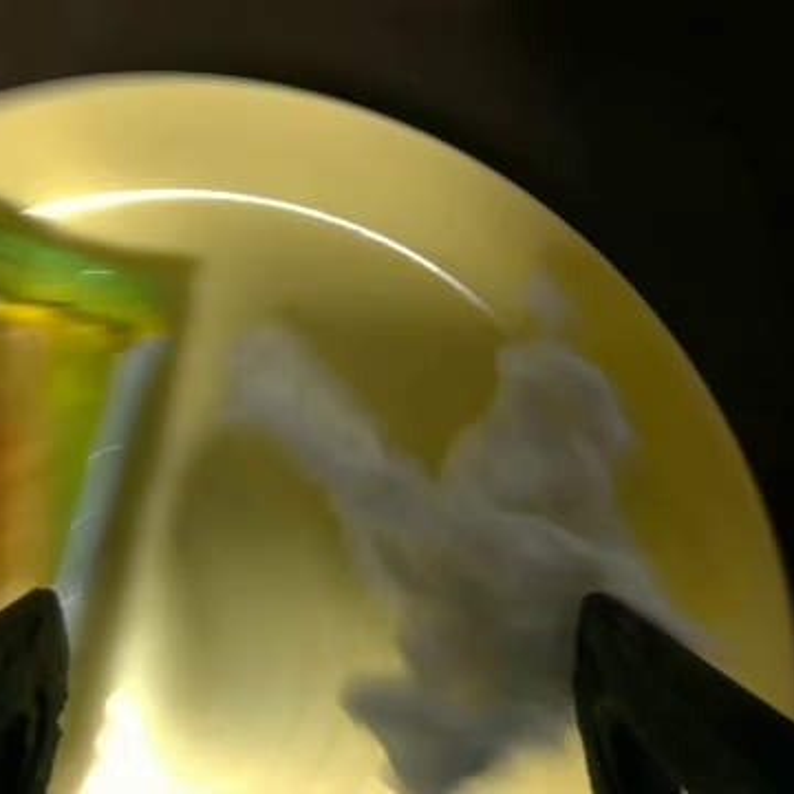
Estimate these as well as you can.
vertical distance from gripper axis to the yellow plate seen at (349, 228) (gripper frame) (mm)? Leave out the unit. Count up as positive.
+46
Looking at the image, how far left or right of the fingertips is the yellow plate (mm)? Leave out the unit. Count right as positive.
+6
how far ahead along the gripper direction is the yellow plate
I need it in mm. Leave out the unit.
52
